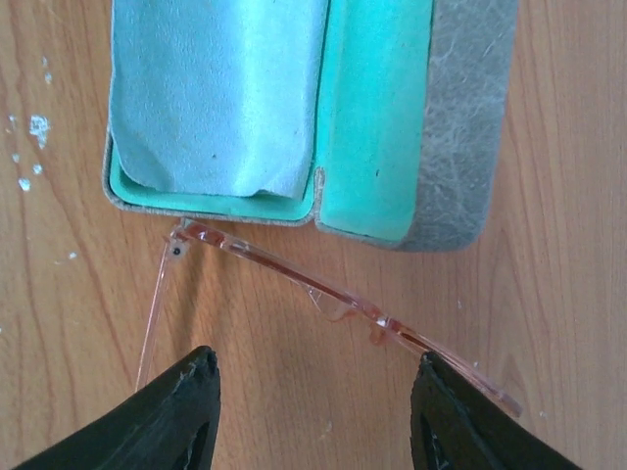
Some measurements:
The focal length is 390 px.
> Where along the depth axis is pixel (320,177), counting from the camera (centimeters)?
About 12.8cm
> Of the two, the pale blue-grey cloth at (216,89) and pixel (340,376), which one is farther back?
Pixel (340,376)
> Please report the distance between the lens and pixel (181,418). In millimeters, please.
About 72mm
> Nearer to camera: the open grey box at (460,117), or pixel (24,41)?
The open grey box at (460,117)
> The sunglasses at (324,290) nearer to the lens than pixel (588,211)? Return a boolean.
True
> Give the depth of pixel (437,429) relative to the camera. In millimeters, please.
About 79mm
